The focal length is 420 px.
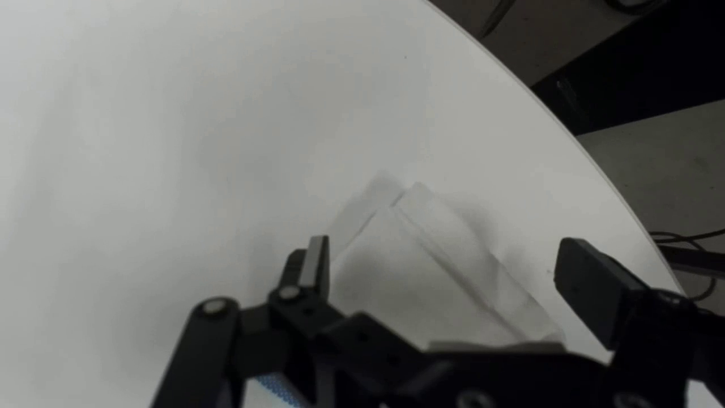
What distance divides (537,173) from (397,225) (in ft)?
0.23

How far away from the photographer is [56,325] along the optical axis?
198 millimetres

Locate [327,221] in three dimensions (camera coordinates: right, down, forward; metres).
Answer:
(-0.017, 0.008, 0.196)

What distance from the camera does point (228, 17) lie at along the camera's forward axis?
194 millimetres

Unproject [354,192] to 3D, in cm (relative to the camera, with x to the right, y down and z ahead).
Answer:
(-0.4, -0.6, 19.5)

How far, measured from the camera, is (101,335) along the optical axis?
197mm

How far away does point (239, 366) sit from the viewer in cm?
10.6

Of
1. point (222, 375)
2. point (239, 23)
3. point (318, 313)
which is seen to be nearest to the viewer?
point (222, 375)

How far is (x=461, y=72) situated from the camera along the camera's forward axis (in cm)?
19.1

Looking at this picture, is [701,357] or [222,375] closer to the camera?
[222,375]

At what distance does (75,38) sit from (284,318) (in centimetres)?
18.2

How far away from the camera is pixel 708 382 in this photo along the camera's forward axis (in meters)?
0.12

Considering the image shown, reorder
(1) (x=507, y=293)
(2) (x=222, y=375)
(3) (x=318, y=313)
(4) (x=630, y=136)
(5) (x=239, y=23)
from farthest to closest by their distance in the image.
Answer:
1. (4) (x=630, y=136)
2. (5) (x=239, y=23)
3. (1) (x=507, y=293)
4. (3) (x=318, y=313)
5. (2) (x=222, y=375)

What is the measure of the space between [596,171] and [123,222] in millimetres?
223

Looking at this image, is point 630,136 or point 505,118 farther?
point 630,136

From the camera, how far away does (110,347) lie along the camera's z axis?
0.646ft

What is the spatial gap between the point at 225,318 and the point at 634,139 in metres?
1.11

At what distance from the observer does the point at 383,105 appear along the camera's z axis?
7.61 inches

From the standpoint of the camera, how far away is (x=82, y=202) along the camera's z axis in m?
0.20

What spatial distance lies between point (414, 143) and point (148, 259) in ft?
0.45

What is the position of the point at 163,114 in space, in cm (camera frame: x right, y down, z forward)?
(-9.4, -4.3, 19.7)

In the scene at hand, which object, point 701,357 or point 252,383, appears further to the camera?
point 252,383

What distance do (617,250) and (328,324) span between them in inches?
6.15
